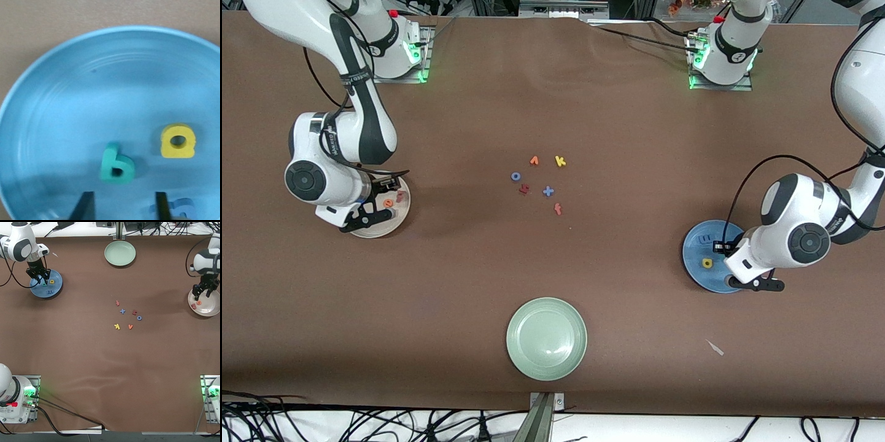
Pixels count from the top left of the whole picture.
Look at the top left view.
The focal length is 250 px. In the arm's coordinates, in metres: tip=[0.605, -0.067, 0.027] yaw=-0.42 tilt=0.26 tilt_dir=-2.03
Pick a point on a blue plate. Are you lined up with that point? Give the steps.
Blue plate: pixel (125, 84)
Going straight down, the gripper lands at: (126, 180)
Gap right in the image ≈ 0.001 m
Gap up in the image ≈ 0.076 m
Image right, in the arm's axes = (cos(yaw), sin(yaw)) = (cos(-0.42), sin(-0.42)) = (0.913, -0.408)
Image up, in the arm's axes = (-sin(yaw), cos(yaw)) = (0.408, 0.913)
Move = gap right × image right + gap up × image up = 0.001 × (0.913, -0.408) + 0.076 × (0.408, 0.913) = (0.032, 0.069) m
New position = tip + move = (0.605, -0.067) + (0.032, 0.069) = (0.637, 0.002) m
Length of the move = √(0.032² + 0.069²) = 0.076 m
Lined up (within 0.02 m)? 0.076 ≥ 0.02, so no
